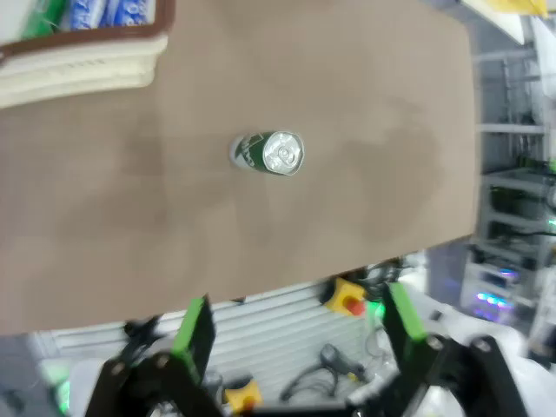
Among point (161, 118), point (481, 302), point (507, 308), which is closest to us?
point (161, 118)

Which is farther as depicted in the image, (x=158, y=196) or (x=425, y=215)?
(x=425, y=215)

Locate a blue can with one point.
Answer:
[130, 9]

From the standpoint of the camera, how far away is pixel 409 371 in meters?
0.085

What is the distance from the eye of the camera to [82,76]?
26.5cm

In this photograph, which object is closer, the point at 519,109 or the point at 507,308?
the point at 507,308

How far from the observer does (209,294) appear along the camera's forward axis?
0.480m

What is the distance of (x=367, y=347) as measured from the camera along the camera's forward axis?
847 millimetres

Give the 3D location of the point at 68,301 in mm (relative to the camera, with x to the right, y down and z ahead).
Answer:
(-317, 131, 384)

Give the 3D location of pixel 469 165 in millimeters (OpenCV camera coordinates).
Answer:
(497, -126, 716)

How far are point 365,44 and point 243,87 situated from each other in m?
0.262

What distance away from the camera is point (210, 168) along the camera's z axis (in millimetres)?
443

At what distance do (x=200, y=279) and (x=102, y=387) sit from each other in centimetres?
39.6

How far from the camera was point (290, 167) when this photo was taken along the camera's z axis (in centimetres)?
34.8

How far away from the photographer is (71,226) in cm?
36.9

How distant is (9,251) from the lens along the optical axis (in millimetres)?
330

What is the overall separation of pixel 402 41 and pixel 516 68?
9.744ft

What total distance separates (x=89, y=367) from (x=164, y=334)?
187 mm
